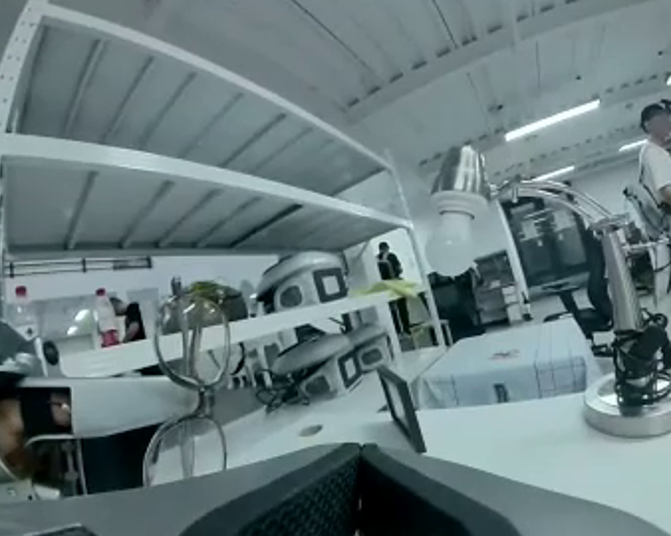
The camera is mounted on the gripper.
The point at (360, 239) is at a depth of one hundred ninety-three centimetres.
The point at (267, 286) is more remote from the camera than the point at (116, 417) by one hundred fifteen centimetres.
Relative to the camera, the point at (402, 135) sits at a depth of three hundred fifty-three centimetres.
Looking through the camera, the point at (257, 413) is about one hundred twenty-one centimetres away.
Taking depth into account, the point at (360, 239) and the point at (116, 417) are one hundred eighty-four centimetres apart.
Between the point at (471, 463) and the point at (201, 60), the greater distance from the camera belongs to the point at (201, 60).
